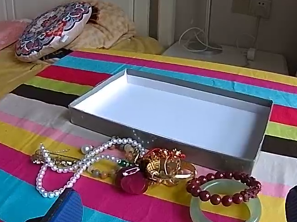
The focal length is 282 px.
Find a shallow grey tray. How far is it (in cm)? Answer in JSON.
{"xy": [91, 120], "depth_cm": 40.6}
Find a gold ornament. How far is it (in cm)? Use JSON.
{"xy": [164, 168], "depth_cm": 32.6}
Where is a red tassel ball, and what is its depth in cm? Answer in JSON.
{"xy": [133, 183], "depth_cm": 30.9}
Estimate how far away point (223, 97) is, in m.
0.489
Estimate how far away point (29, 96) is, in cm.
50.4
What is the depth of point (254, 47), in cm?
122.7
